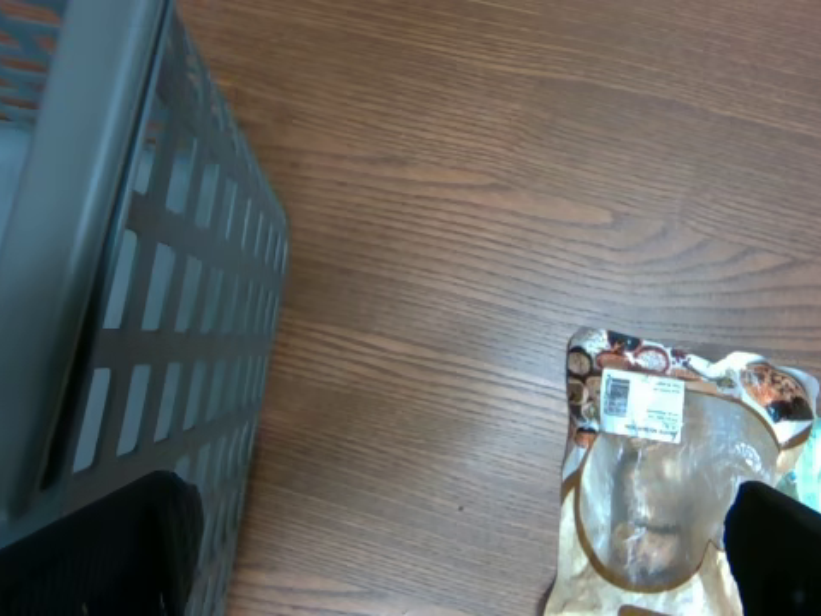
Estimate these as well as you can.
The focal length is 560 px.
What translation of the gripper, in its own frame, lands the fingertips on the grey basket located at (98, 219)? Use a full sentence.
The gripper should go 6.9 cm left, 4.1 cm up and 3.2 cm forward.
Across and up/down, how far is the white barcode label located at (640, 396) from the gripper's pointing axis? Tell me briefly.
Go 11.1 cm right and 12.5 cm down.
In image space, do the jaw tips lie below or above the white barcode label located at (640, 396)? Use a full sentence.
In the frame, the jaw tips are below the white barcode label located at (640, 396).
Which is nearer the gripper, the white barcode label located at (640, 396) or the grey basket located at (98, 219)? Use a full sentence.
Of the grey basket located at (98, 219) and the white barcode label located at (640, 396), the one closer to the gripper's fingertips is the grey basket.
